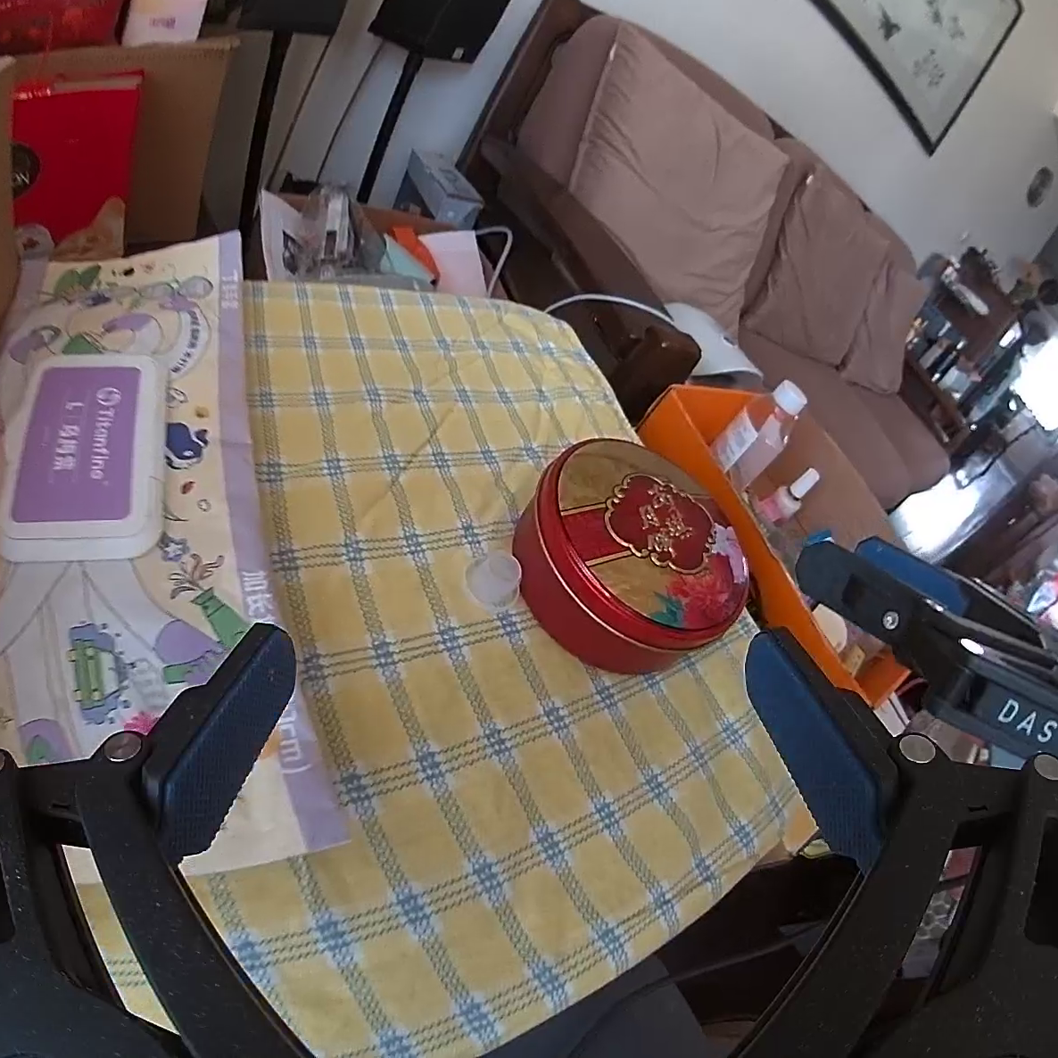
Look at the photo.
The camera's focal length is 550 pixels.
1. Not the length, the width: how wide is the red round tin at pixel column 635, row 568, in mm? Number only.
100
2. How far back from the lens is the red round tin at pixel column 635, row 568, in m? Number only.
0.216
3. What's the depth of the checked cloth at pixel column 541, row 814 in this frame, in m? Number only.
0.178
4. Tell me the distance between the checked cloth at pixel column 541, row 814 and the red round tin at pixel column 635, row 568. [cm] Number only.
10.4
